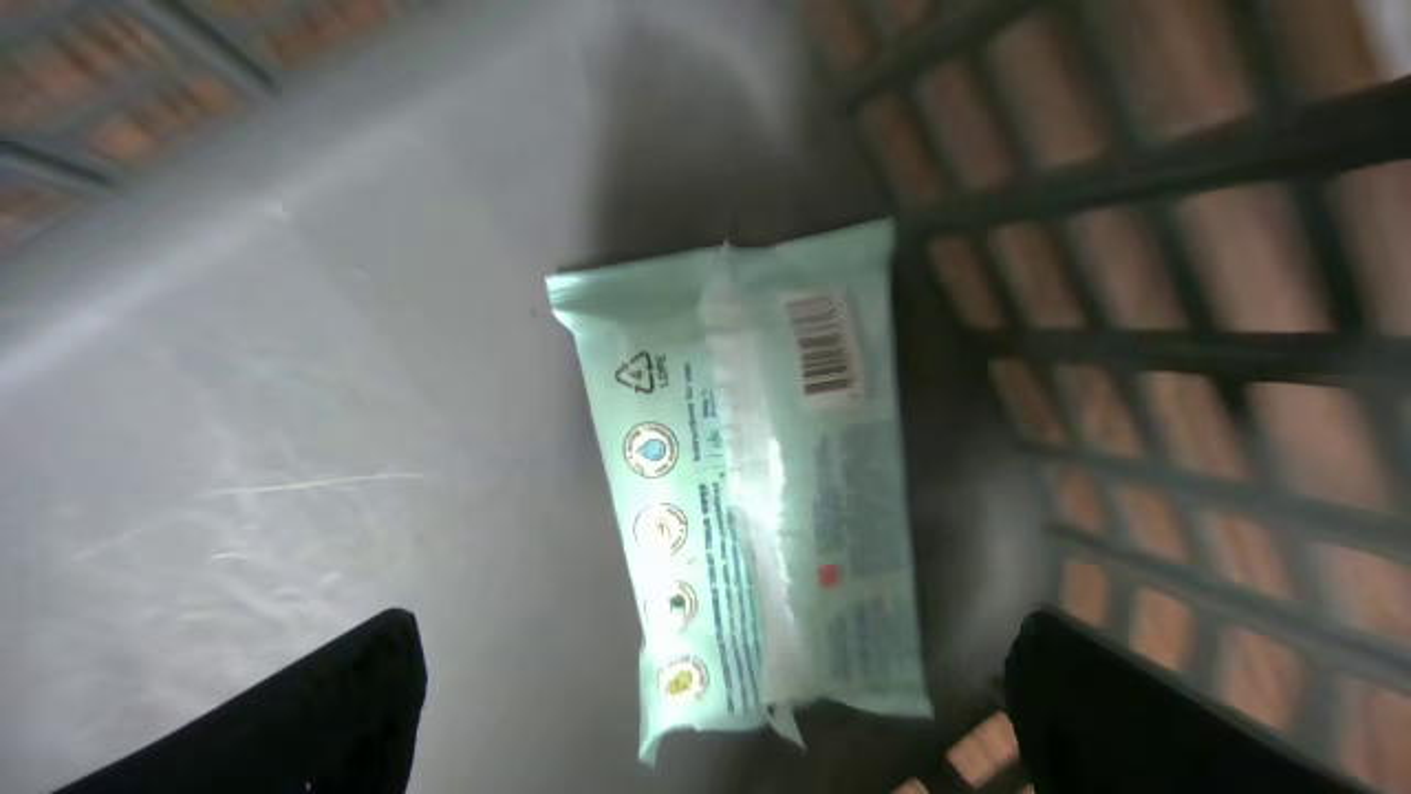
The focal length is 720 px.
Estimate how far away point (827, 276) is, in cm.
17.1
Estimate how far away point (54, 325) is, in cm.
14.9
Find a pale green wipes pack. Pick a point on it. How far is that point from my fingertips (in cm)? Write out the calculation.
Where the fingertips would meet: pixel (703, 652), depth ≈ 9.5 cm
Pale green wipes pack: pixel (733, 338), depth ≈ 16.6 cm
Forward = object depth − fingertip depth = 16.6 − 9.5 = 7.1 cm
Right of the fingertips ≈ 0.6 cm
Down from the fingertips ≈ -4.8 cm
Straight-line distance = √(forward² + right² + down²) = √(7.1² + 0.6² + (-4.8)²) = 8.6 cm
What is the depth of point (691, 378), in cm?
16.4
